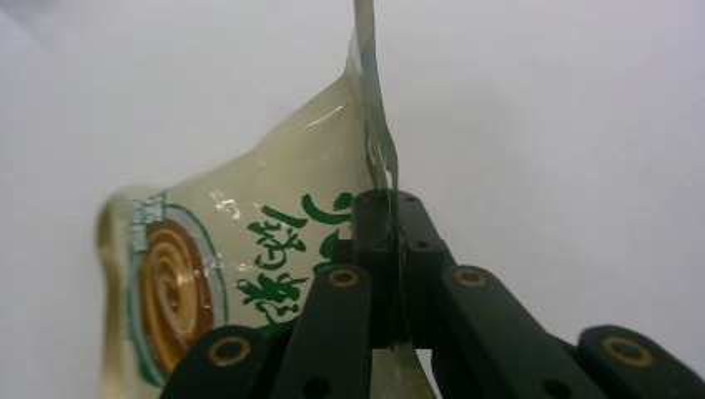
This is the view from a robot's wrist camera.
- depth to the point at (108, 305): 15 centimeters
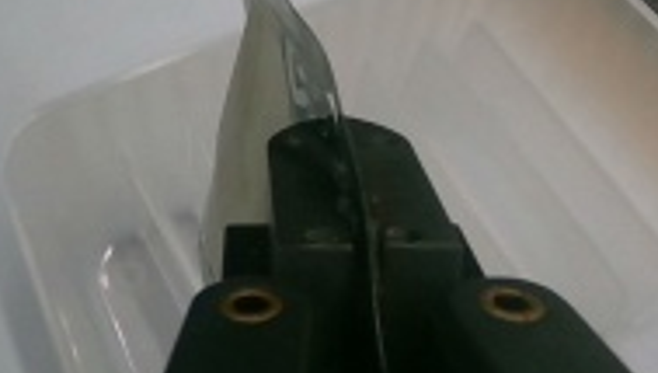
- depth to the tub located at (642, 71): 29 centimeters
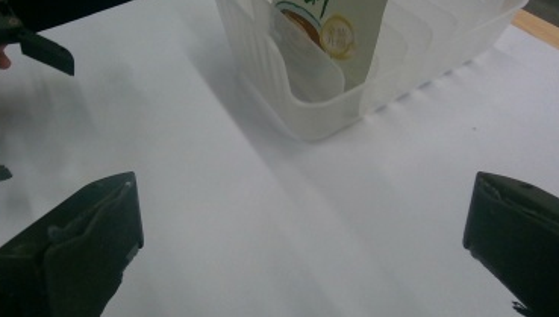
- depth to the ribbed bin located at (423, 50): 24 centimeters
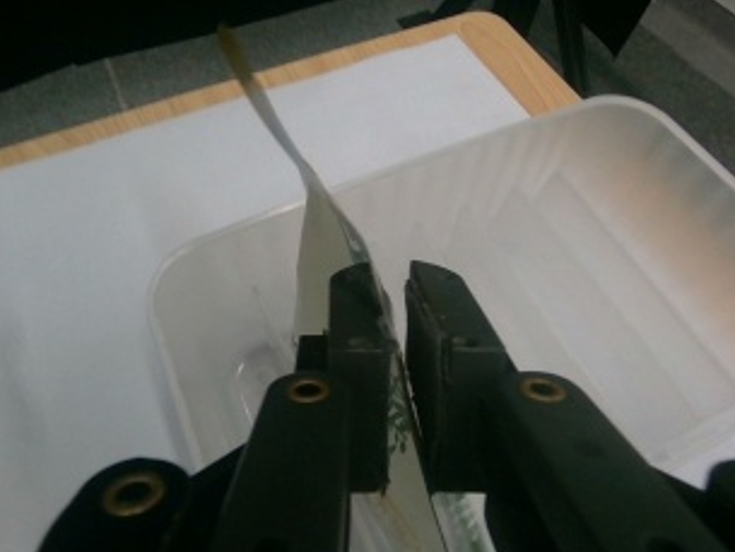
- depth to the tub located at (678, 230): 24 centimeters
